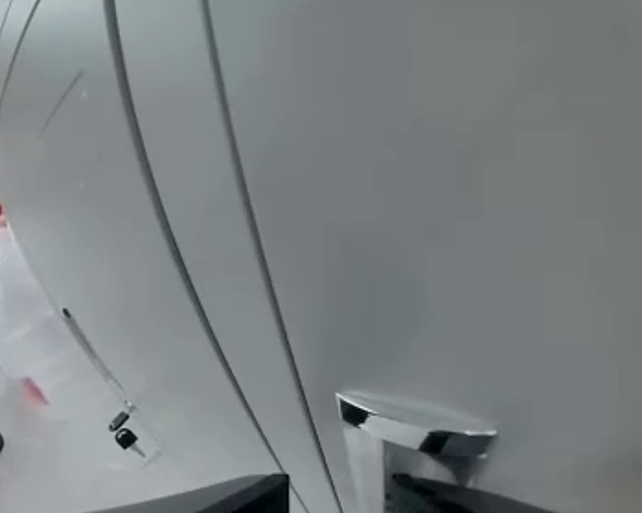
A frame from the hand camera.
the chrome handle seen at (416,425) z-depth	6.1 centimetres
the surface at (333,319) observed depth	6.7 centimetres
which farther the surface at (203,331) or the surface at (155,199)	The surface at (203,331)
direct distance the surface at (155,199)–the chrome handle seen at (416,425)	9.9 centimetres
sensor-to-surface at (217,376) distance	11.4 centimetres
